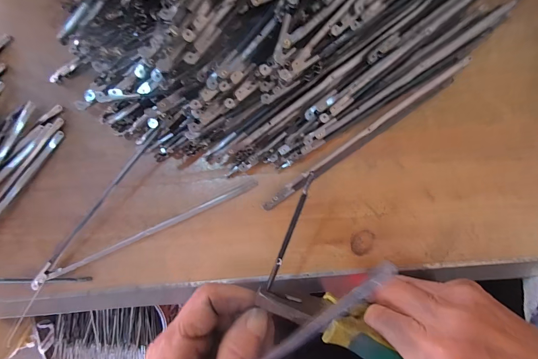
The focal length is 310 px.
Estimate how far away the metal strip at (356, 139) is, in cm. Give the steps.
Endpoints: (264, 209), (469, 61)
Real span: about 19.2 cm
Span in pixels = sqrt((469 - 264)^2 + (209 - 61)^2) = 253 px
Depth = focal length * real span / span in pixels = 310 * 19.2 / 253 = 23.5 cm
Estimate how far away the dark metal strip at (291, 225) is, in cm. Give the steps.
Endpoints: (312, 173), (267, 292)
Real span: about 7.1 cm
Span in pixels = sqrt((312 - 267)^2 + (292 - 173)^2) = 127 px
Depth = focal length * real span / span in pixels = 310 * 7.1 / 127 = 17.3 cm
